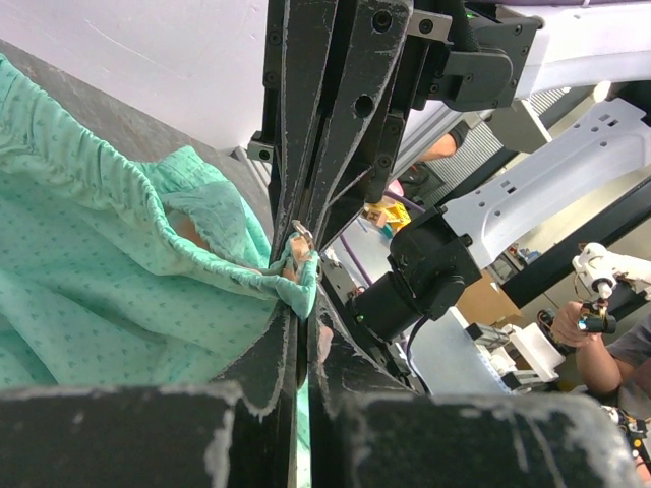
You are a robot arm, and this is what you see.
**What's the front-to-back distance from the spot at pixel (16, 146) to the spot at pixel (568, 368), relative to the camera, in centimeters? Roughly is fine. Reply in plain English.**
About 88 centimetres further away.

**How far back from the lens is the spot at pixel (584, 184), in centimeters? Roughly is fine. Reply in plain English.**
Looks like 42 centimetres.

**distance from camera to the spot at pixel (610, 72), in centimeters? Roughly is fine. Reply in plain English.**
35 centimetres.

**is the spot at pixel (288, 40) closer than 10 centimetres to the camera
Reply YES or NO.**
NO

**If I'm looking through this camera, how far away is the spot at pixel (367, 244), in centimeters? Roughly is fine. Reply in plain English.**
Somewhere near 77 centimetres.

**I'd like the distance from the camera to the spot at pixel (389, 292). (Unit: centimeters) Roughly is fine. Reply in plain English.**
Its depth is about 48 centimetres.

